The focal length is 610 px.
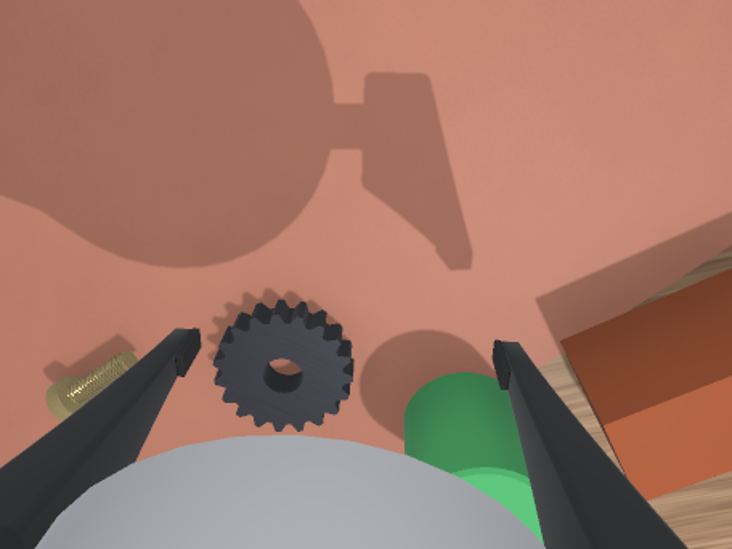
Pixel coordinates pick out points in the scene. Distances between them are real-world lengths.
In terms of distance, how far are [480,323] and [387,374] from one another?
0.038 m

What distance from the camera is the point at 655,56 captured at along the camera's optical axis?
6.67 inches

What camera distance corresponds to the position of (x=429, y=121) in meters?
0.178

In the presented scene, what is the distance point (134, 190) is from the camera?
0.622 feet

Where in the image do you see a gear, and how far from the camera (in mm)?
[276, 387], 208 mm

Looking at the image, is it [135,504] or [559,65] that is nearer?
[135,504]

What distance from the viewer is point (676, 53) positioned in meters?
0.169

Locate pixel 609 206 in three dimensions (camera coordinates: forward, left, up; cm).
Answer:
(18.8, -7.5, 2.1)

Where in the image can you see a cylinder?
(472, 439)

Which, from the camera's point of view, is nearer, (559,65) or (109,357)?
(559,65)

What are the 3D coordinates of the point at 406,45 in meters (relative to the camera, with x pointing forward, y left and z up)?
(0.170, -0.011, 0.064)

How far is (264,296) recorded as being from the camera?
0.668ft

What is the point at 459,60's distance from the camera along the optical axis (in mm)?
171

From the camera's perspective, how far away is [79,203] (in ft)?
0.629

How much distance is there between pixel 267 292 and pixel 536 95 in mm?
104

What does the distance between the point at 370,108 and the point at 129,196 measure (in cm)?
7.9

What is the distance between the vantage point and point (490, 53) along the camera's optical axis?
170 millimetres

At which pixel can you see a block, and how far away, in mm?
[692, 379], 164 mm

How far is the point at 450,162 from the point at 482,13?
0.042m

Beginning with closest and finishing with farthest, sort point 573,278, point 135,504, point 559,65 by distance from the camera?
point 135,504, point 559,65, point 573,278

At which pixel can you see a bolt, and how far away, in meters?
(87, 387), 0.207 meters
